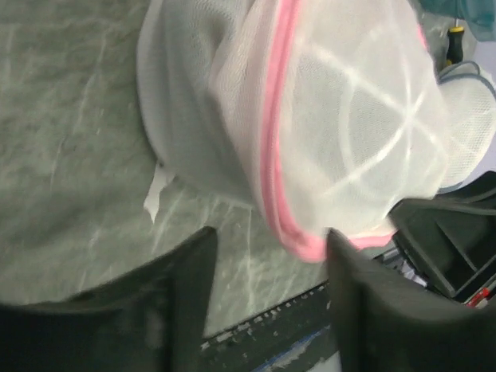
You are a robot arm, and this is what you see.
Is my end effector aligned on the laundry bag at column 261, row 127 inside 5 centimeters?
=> yes
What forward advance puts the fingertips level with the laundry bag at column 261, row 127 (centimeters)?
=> 2.6 centimeters
